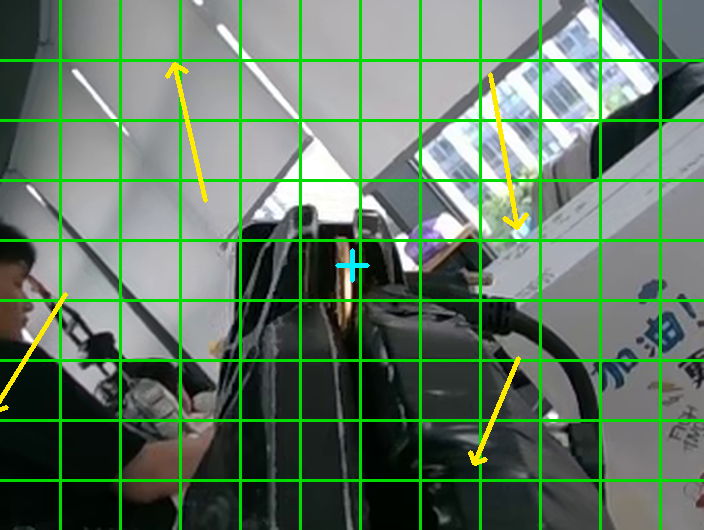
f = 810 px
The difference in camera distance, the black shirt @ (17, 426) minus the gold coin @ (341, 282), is 82.2 cm.
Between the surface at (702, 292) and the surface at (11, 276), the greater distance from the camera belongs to the surface at (11, 276).
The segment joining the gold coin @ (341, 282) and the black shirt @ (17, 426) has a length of 92.9 cm.
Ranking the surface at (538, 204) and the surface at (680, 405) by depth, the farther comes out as the surface at (538, 204).
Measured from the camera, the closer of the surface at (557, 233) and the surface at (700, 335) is the surface at (700, 335).
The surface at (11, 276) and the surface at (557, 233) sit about 83.3 cm from each other.
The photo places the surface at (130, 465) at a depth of 95.9 cm.
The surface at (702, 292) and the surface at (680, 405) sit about 4.4 cm from each other.
